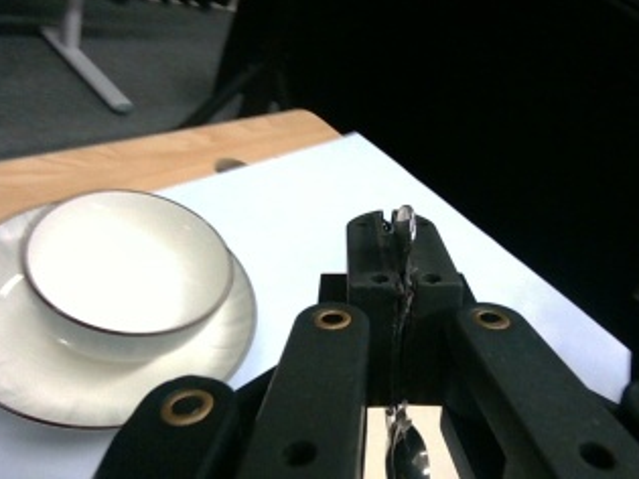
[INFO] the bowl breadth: 10.6 centimetres
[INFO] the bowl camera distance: 29.8 centimetres
